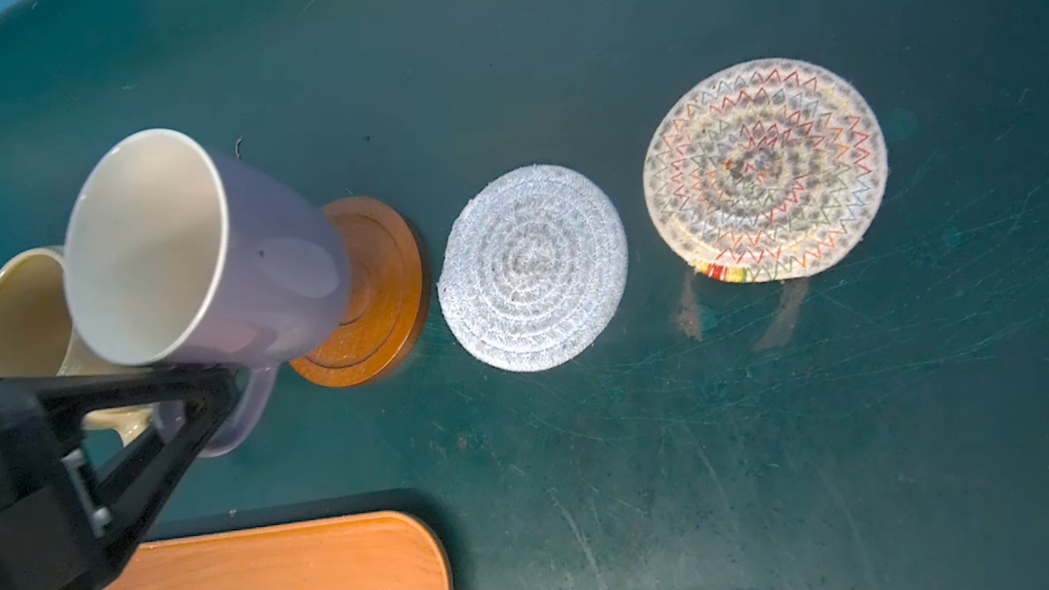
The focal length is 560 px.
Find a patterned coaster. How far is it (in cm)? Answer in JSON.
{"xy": [769, 154], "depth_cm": 27.1}
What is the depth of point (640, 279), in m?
0.290
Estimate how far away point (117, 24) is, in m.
0.471
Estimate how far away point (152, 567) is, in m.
0.369
